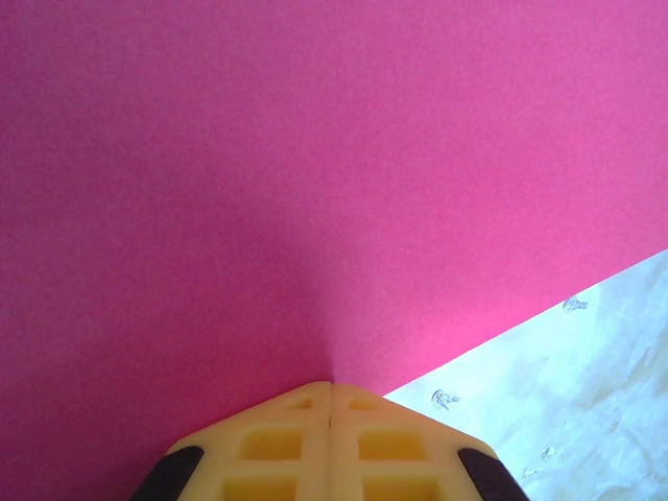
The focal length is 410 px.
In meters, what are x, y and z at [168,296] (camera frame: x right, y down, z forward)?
(-0.026, 0.007, 0.067)

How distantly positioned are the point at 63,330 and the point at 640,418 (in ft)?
0.788

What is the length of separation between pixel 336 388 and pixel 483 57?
74 millimetres

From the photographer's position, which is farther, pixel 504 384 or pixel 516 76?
pixel 504 384

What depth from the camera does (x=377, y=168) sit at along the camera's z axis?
78 mm

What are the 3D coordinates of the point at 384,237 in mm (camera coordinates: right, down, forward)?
(12, -3, 85)

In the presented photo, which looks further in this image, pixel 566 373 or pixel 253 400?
pixel 566 373

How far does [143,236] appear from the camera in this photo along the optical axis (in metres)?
0.062

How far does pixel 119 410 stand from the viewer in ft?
0.227

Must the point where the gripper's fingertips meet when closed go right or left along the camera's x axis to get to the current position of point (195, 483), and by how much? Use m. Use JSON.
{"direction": "left", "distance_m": 0.019}

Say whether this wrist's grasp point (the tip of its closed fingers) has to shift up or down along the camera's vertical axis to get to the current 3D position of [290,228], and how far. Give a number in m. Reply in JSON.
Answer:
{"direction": "up", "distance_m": 0.039}

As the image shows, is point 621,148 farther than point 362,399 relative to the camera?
Yes

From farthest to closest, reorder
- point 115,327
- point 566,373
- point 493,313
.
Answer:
point 566,373, point 493,313, point 115,327

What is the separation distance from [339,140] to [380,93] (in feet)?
0.037

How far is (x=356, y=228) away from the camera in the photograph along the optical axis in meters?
0.081

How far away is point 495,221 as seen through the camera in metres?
0.101

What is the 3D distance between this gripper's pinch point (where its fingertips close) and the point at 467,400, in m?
0.049

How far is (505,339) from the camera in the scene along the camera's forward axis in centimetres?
11.8

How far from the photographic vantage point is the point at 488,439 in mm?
135

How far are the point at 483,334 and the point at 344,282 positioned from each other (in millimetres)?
52

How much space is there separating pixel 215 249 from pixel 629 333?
6.39 inches

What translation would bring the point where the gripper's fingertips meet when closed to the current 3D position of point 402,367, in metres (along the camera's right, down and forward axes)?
(0.018, -0.006, 0.007)

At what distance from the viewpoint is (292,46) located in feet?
0.209

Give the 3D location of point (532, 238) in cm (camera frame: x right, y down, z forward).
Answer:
(5.6, -0.4, 11.1)

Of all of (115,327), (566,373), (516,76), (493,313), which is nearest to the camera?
(115,327)

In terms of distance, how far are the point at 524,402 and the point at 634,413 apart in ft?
0.312

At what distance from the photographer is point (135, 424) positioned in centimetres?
7.1
